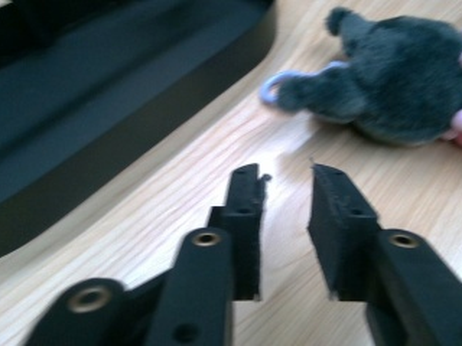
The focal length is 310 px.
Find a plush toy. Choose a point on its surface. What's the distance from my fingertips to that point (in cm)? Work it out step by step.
Where the fingertips would meet: at (282, 194), depth ≈ 11.4 cm
Plush toy: at (394, 91), depth ≈ 14.5 cm
Ahead = object depth − fingertip depth = 14.5 − 11.4 = 3.1 cm
Right of the fingertips ≈ 5.5 cm
Down from the fingertips ≈ -4.6 cm
Distance = √(ahead² + right² + down²) = √(3.1² + 5.5² + (-4.6)²) = 7.8 cm
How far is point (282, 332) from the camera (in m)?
0.122
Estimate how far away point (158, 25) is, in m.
0.242
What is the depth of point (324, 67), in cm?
20.9
